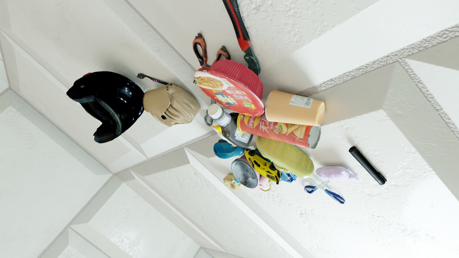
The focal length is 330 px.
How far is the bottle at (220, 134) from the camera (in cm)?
103.4
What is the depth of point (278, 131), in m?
0.83
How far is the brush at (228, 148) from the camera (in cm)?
111.8
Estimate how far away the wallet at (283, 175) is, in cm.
105.1
